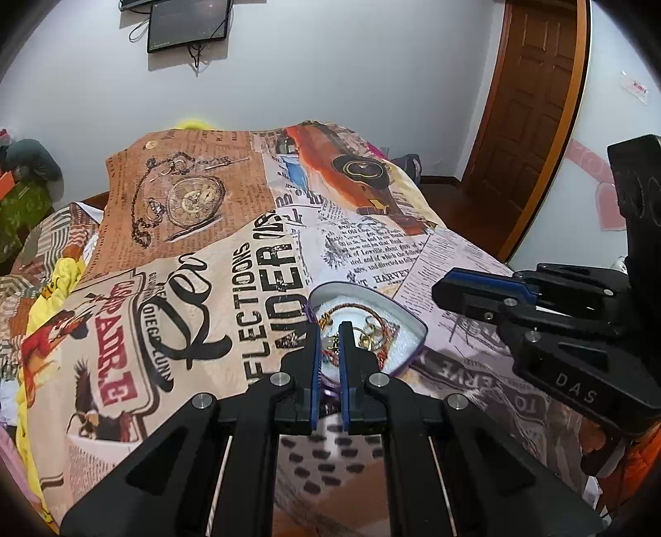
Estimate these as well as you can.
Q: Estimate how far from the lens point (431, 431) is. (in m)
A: Around 0.062 m
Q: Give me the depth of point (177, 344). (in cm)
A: Around 19.9 cm
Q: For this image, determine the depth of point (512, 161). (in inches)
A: Around 54.6 in
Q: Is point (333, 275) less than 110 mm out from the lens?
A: No
